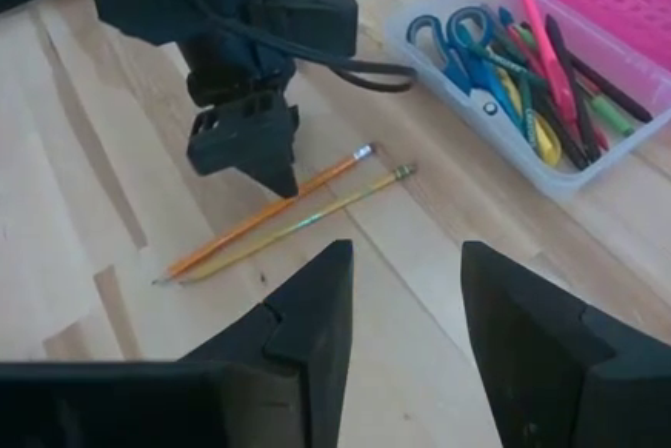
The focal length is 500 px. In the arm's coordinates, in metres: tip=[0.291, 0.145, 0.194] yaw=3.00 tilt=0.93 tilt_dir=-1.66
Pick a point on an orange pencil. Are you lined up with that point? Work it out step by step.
Orange pencil: pixel (351, 160)
Where the gripper would land if lowered straight down: (405, 404)
Error right in the picture ~ -0.033 m
Error up in the picture ~ 0.177 m
Picture right, in the arm's axes = (cos(yaw), sin(yaw)) = (cos(3.00), sin(3.00)) = (-0.990, 0.141)
Picture up, in the arm's axes = (-sin(yaw), cos(yaw)) = (-0.141, -0.990)
Move = error right * picture right + error up * picture up = -0.033 * (-0.990, 0.141) + 0.177 * (-0.141, -0.990) = (0.008, -0.180) m
New position = tip + move = (0.291, 0.145) + (0.008, -0.180) = (0.299, -0.035) m
Length of the move = sqrt(0.008**2 + (-0.180)**2) = 0.180 m
Lined up (within 0.02 m)? 0.180 >= 0.02, so no
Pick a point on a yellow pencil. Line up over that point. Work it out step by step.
Yellow pencil: pixel (407, 170)
Where the gripper would land if lowered straight down: (405, 404)
Error right in the picture ~ 0.010 m
Error up in the picture ~ 0.167 m
Picture right, in the arm's axes = (cos(yaw), sin(yaw)) = (cos(3.00), sin(3.00)) = (-0.990, 0.141)
Picture up, in the arm's axes = (-sin(yaw), cos(yaw)) = (-0.141, -0.990)
Move = error right * picture right + error up * picture up = 0.010 * (-0.990, 0.141) + 0.167 * (-0.141, -0.990) = (-0.033, -0.164) m
New position = tip + move = (0.291, 0.145) + (-0.033, -0.164) = (0.258, -0.019) m
Length of the move = sqrt((-0.033)**2 + (-0.164)**2) = 0.167 m
Lined up before the move (within 0.02 m)? 0.167 >= 0.02, so no
